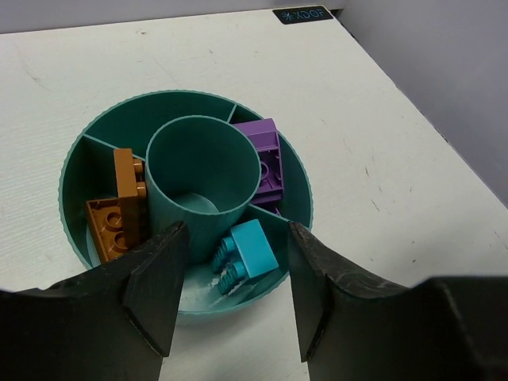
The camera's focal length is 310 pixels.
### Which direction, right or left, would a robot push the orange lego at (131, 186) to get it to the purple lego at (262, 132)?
right

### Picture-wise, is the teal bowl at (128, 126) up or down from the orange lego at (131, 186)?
up

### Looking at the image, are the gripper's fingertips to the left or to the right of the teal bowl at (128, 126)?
right

